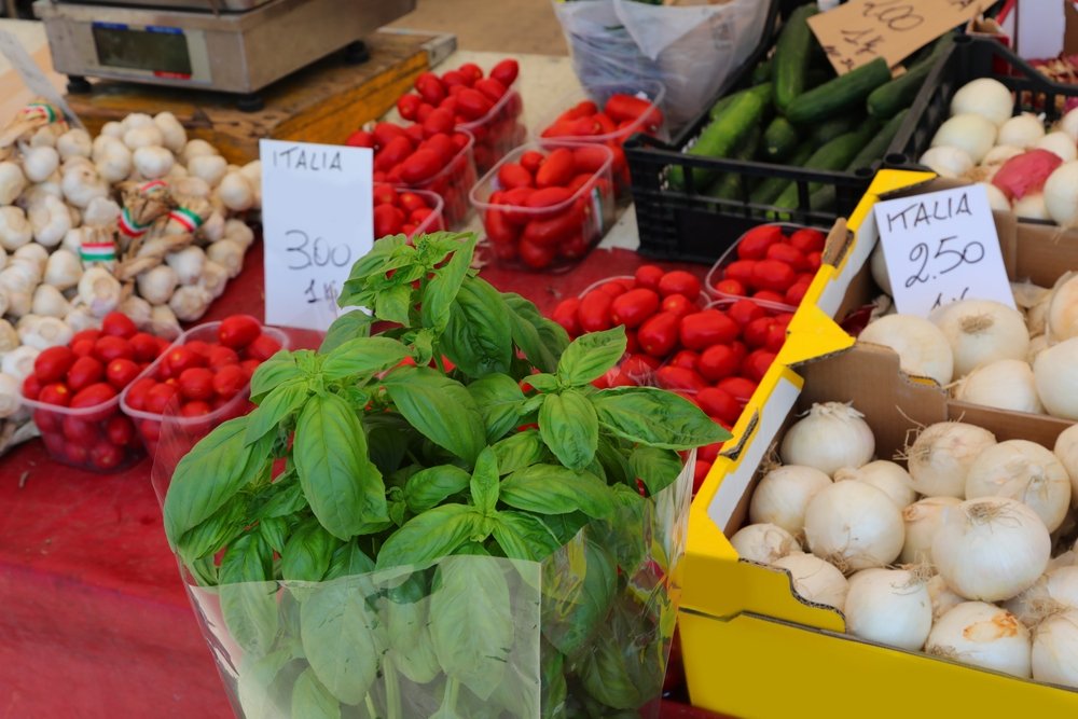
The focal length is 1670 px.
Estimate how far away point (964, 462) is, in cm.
132.9
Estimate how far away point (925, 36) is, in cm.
195.7
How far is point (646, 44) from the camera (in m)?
1.978
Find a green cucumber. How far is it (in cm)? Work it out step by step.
Location: (839, 93)
Edges: (787, 119), (888, 67)
Span in the image = sqrt((888 - 787)**2 + (119 - 67)**2) = 114 px
Physical span ~ 13.0 cm
Distance = focal length * physical span / span in the image = 1670 * 13.0 / 114 = 190.4 cm
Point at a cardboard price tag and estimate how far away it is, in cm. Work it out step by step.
Location: (313, 226)
Edges: (302, 326), (321, 144)
Span in the image = sqrt((321 - 302)**2 + (326 - 144)**2) = 183 px
Physical span ~ 18.7 cm
Distance = focal length * physical span / span in the image = 1670 * 18.7 / 183 = 170.7 cm
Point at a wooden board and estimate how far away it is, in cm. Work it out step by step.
Location: (288, 100)
Edges: (87, 126), (427, 68)
Span in the image = sqrt((427 - 87)**2 + (126 - 68)**2) = 345 px
Physical span ~ 43.8 cm
Distance = focal length * physical span / span in the image = 1670 * 43.8 / 345 = 212.0 cm
